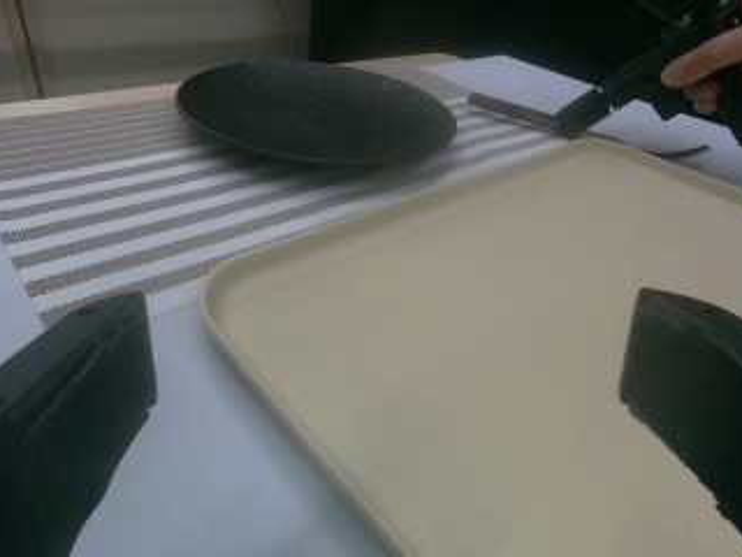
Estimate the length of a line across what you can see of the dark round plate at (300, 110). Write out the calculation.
Real size ≈ 20.4 cm
Opposite edges: (176, 100), (456, 125)
Size in pixels = √((456 - 176)² + (125 - 100)²) = 281 px
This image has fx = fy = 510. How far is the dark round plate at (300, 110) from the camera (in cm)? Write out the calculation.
Distance from the camera = focal length · real size / size in pixels = 510 · 20.4 / 281 = 37.0 cm
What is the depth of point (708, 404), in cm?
7.3
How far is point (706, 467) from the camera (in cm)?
7.4
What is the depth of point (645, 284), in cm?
27.2
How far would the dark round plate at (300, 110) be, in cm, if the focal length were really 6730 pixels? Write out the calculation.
Distance from the camera = focal length · real size / size in pixels = 6730 · 20.4 / 281 = 488.6 cm
